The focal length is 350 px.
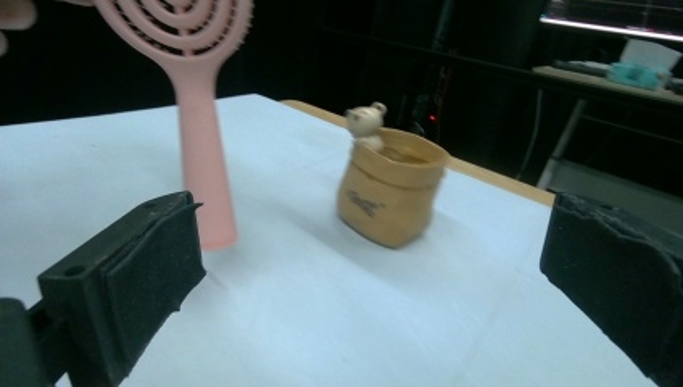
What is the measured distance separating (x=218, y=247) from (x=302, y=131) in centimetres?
31.4

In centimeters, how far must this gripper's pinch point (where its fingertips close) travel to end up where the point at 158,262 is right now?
6.2

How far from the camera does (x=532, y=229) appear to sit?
34.4 cm

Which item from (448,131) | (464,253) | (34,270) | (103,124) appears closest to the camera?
(34,270)

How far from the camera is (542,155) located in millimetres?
1556

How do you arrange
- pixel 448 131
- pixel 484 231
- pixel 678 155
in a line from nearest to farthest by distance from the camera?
pixel 484 231, pixel 678 155, pixel 448 131

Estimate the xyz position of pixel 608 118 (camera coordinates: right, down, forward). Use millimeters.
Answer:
(1060, -296, 1378)

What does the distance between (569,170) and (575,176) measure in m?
0.037

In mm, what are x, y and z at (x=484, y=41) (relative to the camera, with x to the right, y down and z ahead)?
(637, -675, 1549)

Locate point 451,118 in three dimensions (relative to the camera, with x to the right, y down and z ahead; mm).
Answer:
(603, -405, 1901)

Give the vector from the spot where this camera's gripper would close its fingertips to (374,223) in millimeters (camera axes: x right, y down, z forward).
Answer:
(18, 17, 167)

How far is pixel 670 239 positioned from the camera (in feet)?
0.215

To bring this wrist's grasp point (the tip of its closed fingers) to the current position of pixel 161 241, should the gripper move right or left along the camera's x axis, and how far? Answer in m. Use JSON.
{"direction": "left", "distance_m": 0.046}

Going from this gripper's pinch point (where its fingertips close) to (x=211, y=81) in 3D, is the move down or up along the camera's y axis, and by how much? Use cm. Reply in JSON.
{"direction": "up", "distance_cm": 7.0}

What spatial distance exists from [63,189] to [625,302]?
376 millimetres

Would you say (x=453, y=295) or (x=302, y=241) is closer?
(x=453, y=295)

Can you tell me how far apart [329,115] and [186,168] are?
0.462m

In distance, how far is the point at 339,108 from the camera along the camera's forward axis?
1.565 m

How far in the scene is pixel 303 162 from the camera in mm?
417

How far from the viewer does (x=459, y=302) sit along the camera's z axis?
24.4 cm

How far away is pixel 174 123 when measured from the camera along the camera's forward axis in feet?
1.540

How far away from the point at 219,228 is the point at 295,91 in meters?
1.324

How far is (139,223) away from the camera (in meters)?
0.071

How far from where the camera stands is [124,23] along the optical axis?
0.556 ft

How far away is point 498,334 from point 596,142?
5.106ft

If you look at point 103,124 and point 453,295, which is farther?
point 103,124
